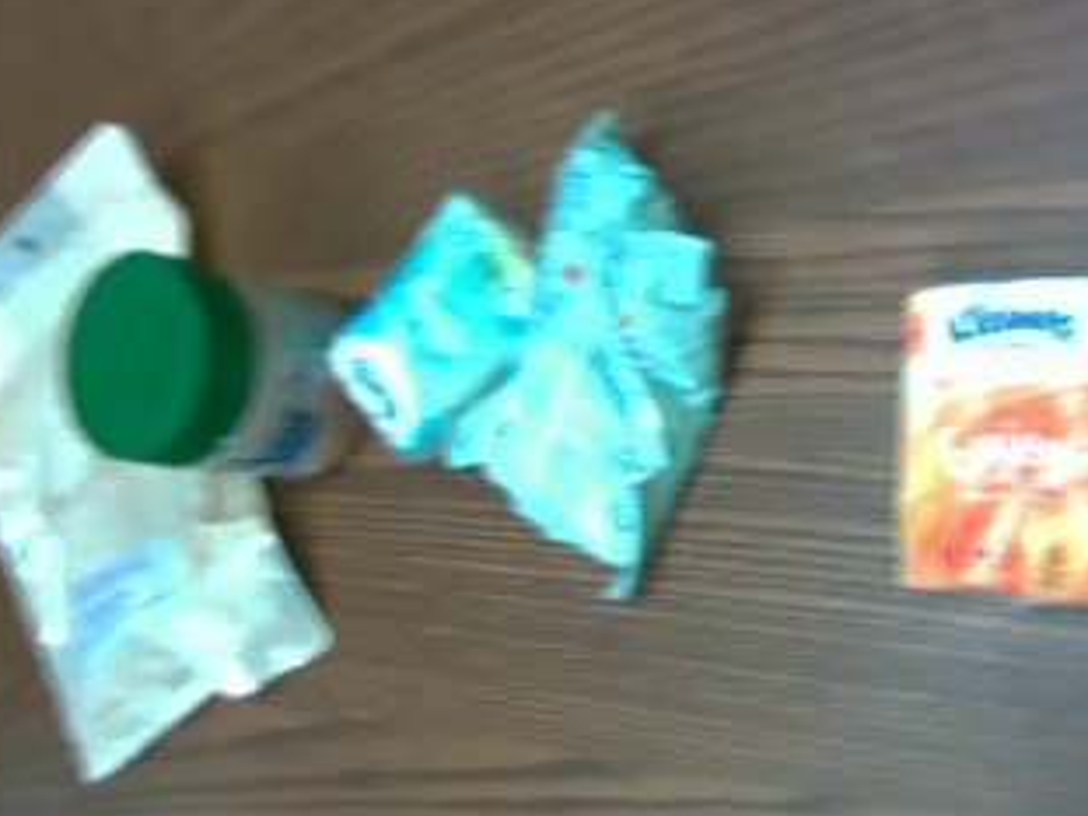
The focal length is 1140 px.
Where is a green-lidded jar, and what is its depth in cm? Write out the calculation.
Position in the image: (201, 383)
Edge pixels: (67, 350), (328, 375)
Apparent size = sqrt((328 - 67)^2 + (375 - 350)^2) = 262 px
Actual size: about 8.3 cm
Depth = focal length * actual size / apparent size = 1140 * 8.3 / 262 = 36.1 cm
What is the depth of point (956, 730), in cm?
29.7
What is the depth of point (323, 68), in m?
0.420
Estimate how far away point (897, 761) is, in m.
0.306
